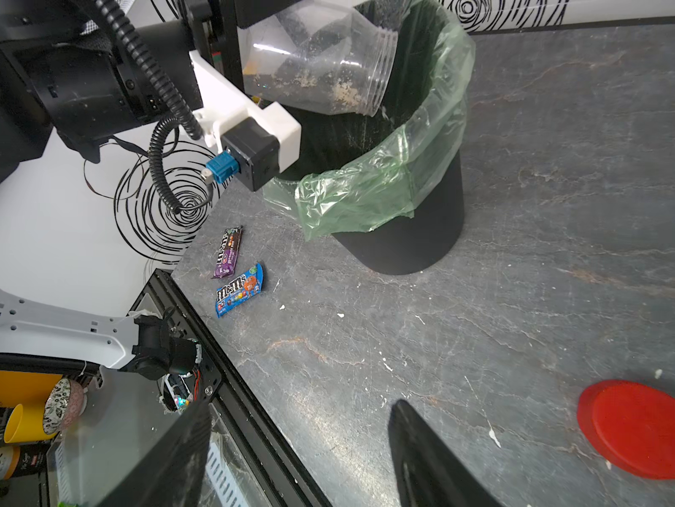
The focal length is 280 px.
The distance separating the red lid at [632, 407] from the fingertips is 32.5 cm.
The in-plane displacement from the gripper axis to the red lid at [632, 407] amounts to 28.1 cm right and 12.9 cm down.
